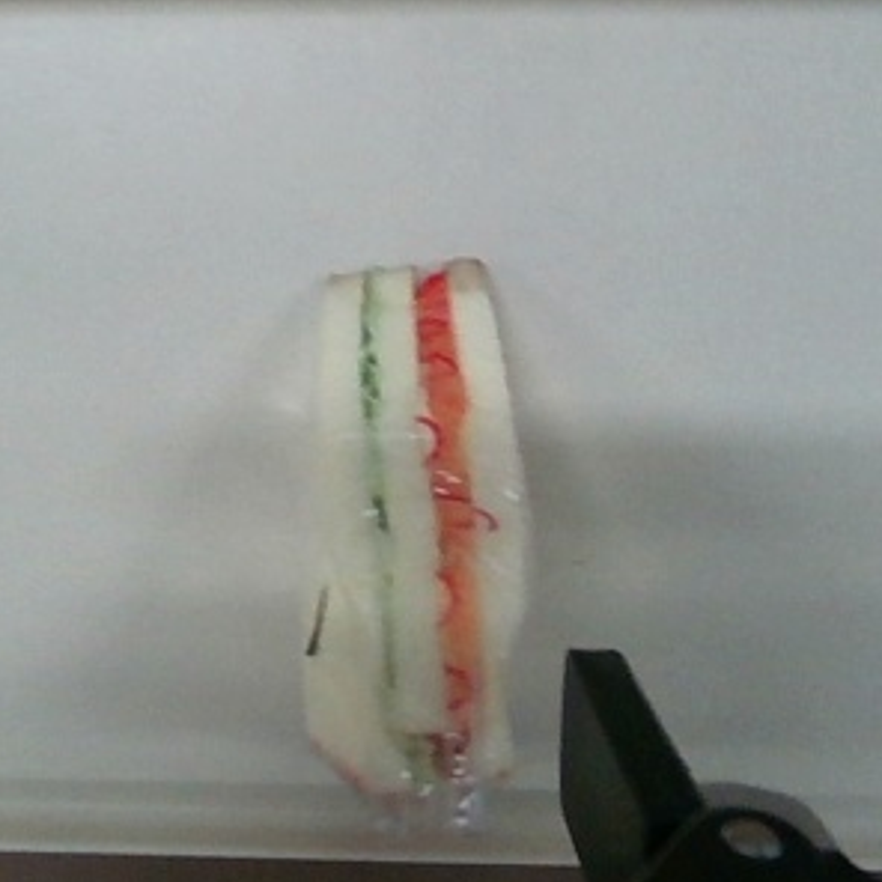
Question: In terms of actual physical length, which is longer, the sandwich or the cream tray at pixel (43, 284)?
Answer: the cream tray

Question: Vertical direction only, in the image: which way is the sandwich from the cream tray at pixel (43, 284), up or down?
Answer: down

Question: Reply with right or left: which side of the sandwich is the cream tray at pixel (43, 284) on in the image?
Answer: left

